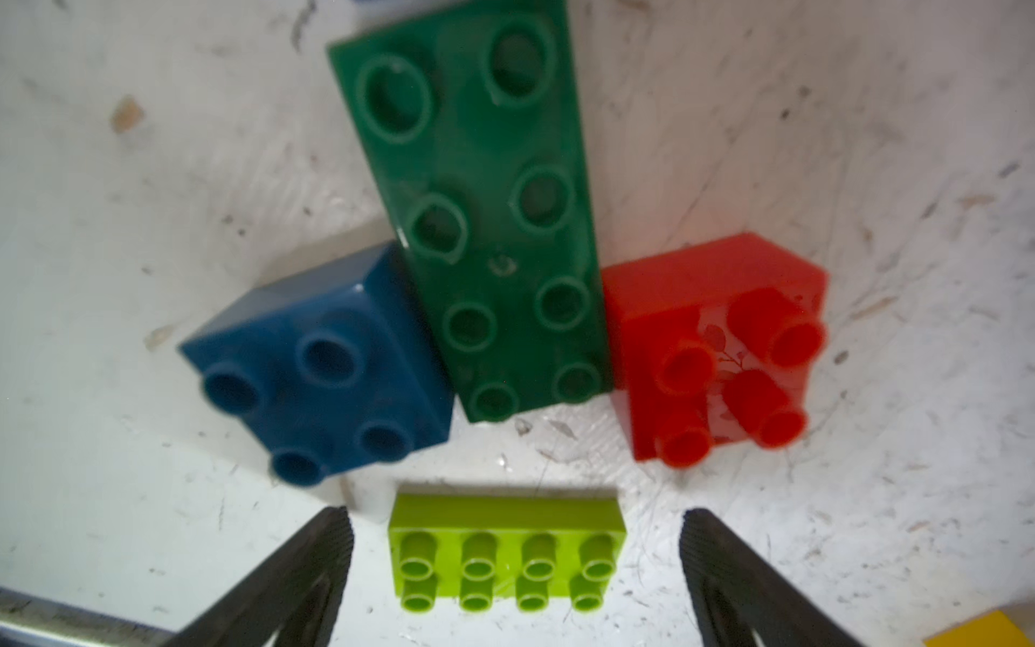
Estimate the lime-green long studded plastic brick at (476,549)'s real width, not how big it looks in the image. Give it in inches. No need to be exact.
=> around 1 inch
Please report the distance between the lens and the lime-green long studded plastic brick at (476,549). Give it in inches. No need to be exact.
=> around 4 inches
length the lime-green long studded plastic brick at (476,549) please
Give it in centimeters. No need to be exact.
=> around 6 centimeters
